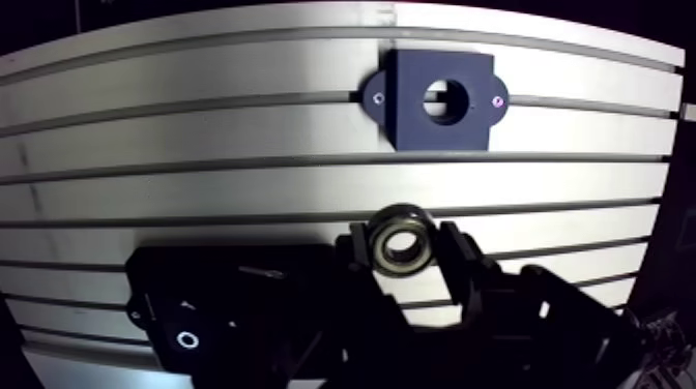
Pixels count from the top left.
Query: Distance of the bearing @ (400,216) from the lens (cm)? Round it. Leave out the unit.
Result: 17
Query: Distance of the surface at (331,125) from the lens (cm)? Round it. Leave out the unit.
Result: 30
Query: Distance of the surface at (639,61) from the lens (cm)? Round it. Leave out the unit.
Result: 29
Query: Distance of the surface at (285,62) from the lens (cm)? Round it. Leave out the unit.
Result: 28
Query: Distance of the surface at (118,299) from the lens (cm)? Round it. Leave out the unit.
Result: 36
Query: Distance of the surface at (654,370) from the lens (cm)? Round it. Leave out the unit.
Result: 150
